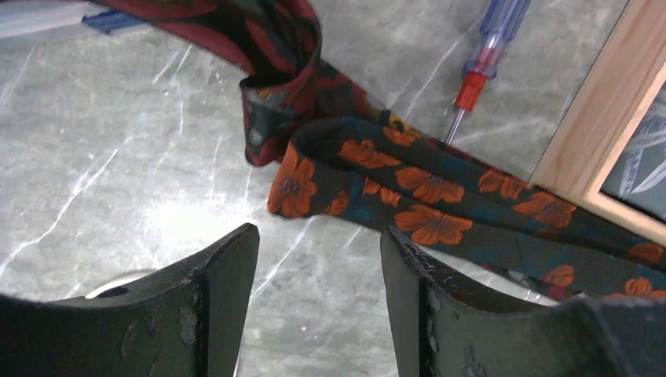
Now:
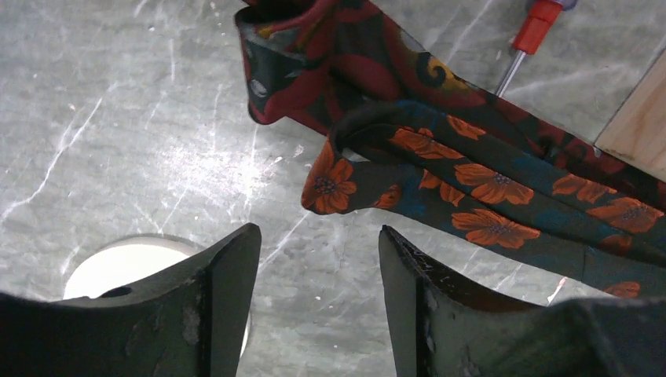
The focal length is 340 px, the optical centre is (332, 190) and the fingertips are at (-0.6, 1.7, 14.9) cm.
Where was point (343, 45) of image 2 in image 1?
[321, 105]
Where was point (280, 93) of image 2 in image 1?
[273, 140]
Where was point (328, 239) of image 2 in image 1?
[312, 270]
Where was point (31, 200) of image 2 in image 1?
[40, 240]
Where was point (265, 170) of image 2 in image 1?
[256, 209]
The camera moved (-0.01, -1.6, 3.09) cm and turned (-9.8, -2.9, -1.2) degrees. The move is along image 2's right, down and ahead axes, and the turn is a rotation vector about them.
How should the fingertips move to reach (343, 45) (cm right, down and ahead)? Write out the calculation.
In image 1: (321, 105)
Lens distortion: small
Corrected for the turn = (321, 105) rotated by (9.8, 2.9, 1.2) degrees = (341, 40)
Parallax in y = 40 − 45 = -5 px, too small to triangulate
Estimated depth ≈ 14.7 cm
Right of the camera = (x − centre x) × depth / focal length = (343 − 332) × 14.7 / 340 = 0.5 cm
Down from the camera = (y − centre y) × depth / focal length = (45 − 190) × 14.7 / 340 = -6.3 cm
From the fingertips = (right, down, depth) − fingertips = (0.5, -6.3, 14.7) − (-0.6, 1.7, 14.9) = (1.1, -8.0, -0.2) cm
Between the fingers? no
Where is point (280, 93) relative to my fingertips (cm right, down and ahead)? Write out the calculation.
In image 1: (273, 140)
Lens distortion: small
Corrected for the turn = (273, 140) rotated by (9.8, 2.9, 1.2) degrees = (290, 78)
Parallax in y = 78 − 93 = -15 px
Pixels from centre = 78 − 190 = -112 px
Depth = (focal length × move down − pixels from centre × move ahead) / parallax = (340 × (-1.6) − (-112) × 3.09) / (-15) = (-544 − (-346.08)) / (-15) = -197.92 / (-15) = 13.2 cm
Right of the camera = (x − centre x) × depth / focal length = (280 − 332) × 13.2 / 340 = -2.0 cm
Down from the camera = (y − centre y) × depth / focal length = (93 − 190) × 13.2 / 340 = -3.8 cm
From the fingertips = (right, down, depth) − fingertips = (-2.0, -3.8, 13.2) − (-0.6, 1.7, 14.9) = (-1.4, -5.5, -1.7) cm
Between the fingers? no
